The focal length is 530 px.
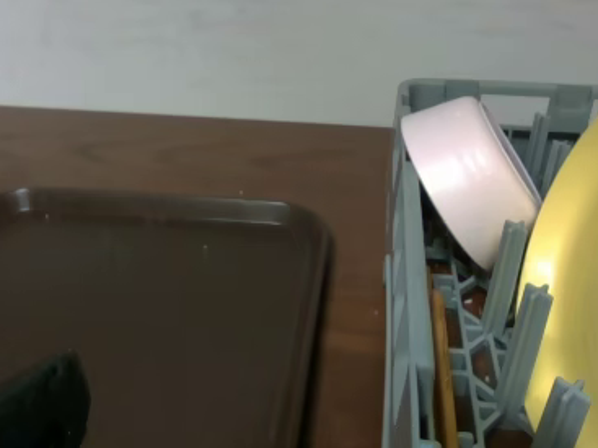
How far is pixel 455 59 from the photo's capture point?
53.9cm

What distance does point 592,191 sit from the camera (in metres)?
0.28

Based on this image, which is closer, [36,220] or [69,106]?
[36,220]

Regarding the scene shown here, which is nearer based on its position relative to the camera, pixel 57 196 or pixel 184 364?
pixel 184 364

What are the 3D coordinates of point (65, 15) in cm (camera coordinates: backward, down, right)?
(-58.7, -22.9, -25.5)

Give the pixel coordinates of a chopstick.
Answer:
(440, 385)

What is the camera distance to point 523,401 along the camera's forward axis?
10.14 inches

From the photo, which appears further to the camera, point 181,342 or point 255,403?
point 181,342

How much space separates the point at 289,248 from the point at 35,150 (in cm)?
31.9

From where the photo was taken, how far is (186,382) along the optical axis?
0.30 meters

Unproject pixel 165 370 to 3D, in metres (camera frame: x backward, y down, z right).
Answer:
(-0.312, 0.084, -0.076)

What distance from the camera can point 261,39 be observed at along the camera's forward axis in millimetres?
564

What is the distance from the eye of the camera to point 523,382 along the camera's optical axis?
25.2cm

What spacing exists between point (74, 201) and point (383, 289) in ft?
0.90

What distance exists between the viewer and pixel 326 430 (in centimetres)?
27.5

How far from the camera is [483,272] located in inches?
13.75

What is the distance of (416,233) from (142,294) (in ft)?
0.67

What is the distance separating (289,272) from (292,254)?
0.068 ft
